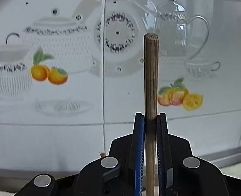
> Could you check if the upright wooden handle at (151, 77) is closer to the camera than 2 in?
no
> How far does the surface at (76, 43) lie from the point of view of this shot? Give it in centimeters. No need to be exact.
Looks like 34 cm.
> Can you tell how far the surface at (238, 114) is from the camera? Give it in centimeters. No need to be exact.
About 45 cm from the camera.
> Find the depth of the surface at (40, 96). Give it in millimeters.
About 365 mm.
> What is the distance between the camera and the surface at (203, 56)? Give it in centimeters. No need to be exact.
39 cm from the camera.
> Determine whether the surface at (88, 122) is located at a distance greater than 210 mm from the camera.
yes
